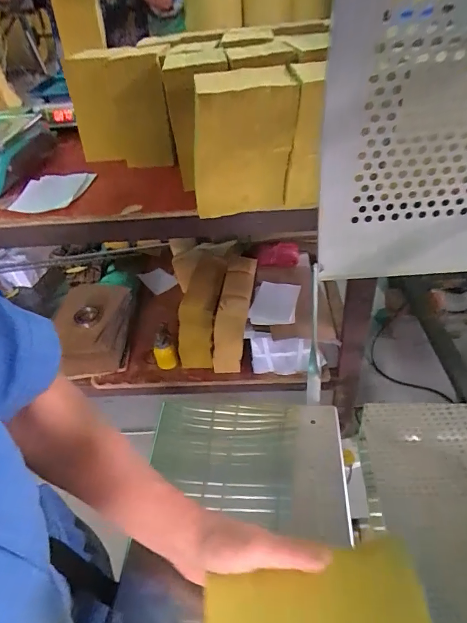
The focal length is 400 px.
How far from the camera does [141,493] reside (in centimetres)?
34.1

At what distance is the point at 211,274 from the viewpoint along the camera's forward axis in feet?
3.609

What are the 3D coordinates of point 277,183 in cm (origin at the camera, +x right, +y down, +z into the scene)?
(8.2, -23.8, 73.9)

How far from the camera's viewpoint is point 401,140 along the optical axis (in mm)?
532

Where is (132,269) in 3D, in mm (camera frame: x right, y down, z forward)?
(-390, -161, 1530)

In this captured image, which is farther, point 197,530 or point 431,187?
point 431,187

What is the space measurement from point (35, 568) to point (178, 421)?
0.930 meters

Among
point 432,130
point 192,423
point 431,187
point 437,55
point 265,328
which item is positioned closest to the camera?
point 437,55

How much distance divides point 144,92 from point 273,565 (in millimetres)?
754

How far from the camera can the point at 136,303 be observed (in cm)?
126.0

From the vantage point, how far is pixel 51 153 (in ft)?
3.124

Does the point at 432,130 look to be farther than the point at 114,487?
Yes

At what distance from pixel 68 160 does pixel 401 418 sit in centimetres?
99.9

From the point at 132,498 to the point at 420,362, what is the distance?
1.386m

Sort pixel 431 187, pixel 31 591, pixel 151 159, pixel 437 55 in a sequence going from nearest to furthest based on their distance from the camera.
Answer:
pixel 31 591, pixel 437 55, pixel 431 187, pixel 151 159

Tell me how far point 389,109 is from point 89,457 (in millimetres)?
526

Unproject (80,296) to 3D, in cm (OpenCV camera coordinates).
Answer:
(-49.6, -4.9, 128.6)

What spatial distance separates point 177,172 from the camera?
32.99 inches

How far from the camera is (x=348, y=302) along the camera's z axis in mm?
946

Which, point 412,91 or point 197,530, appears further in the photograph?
point 412,91

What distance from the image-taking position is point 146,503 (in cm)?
33.8

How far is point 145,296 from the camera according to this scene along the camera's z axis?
1.379m

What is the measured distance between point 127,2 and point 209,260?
0.755 m
